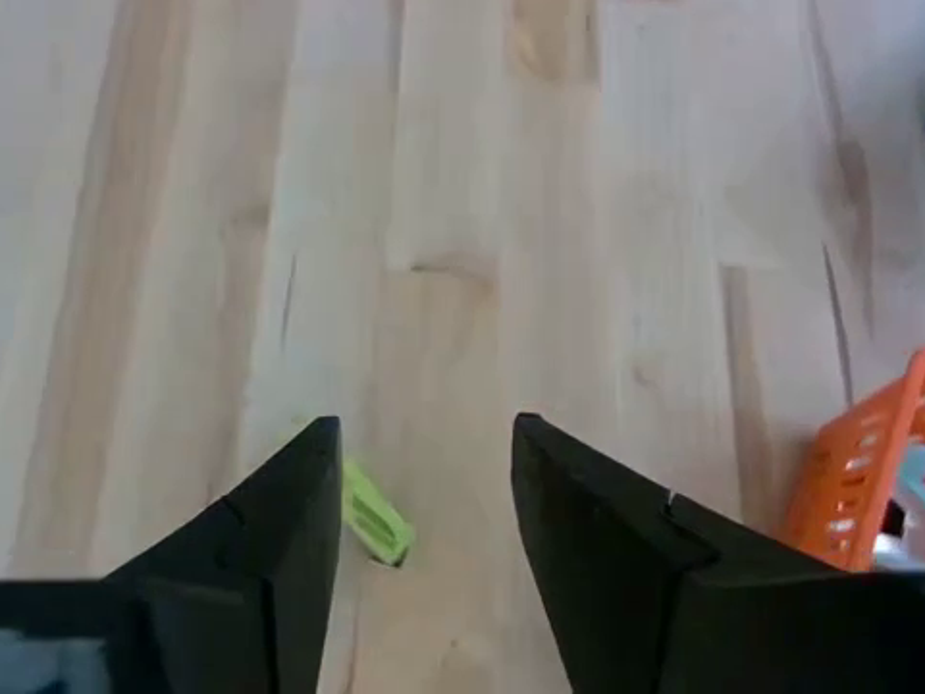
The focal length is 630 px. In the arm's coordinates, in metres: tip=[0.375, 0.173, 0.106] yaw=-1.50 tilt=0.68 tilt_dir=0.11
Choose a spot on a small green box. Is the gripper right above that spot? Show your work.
Small green box: at (374, 519)
Where the gripper would land: (423, 504)
Gap right in the image ≈ -0.016 m
Gap up in the image ≈ -0.007 m
Image right, in the arm's axes = (cos(yaw), sin(yaw)) = (cos(-1.50), sin(-1.50)) = (0.071, -0.997)
Image up, in the arm's axes = (-sin(yaw), cos(yaw)) = (0.997, 0.071)
Move = gap right * image right + gap up * image up = -0.016 * (0.071, -0.997) + (-0.007) * (0.997, 0.071) = (-0.008, 0.015) m
New position = tip + move = (0.375, 0.173) + (-0.008, 0.015) = (0.367, 0.188) m
Distance to move = sqrt((-0.008)^2 + 0.015^2) = 0.017 m
Lined up (within 0.02 m)? 0.017 < 0.02, so yes
